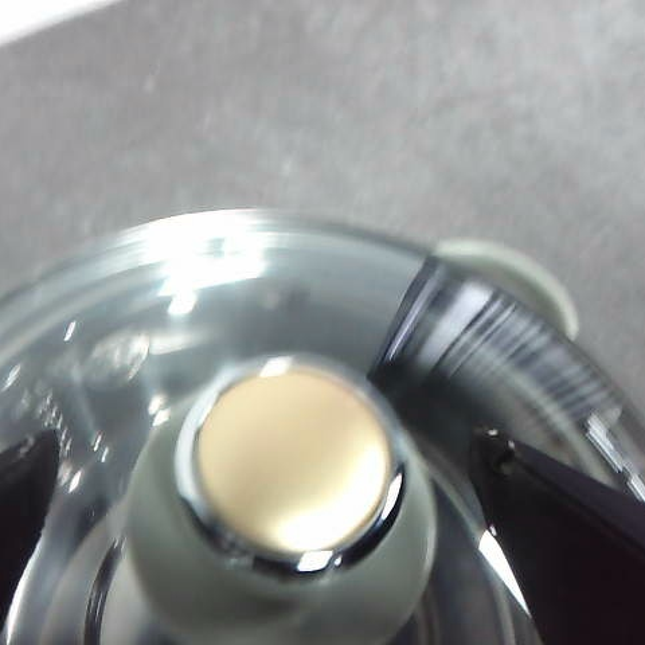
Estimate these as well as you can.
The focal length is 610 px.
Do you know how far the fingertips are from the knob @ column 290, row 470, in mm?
The gap is 8 mm.
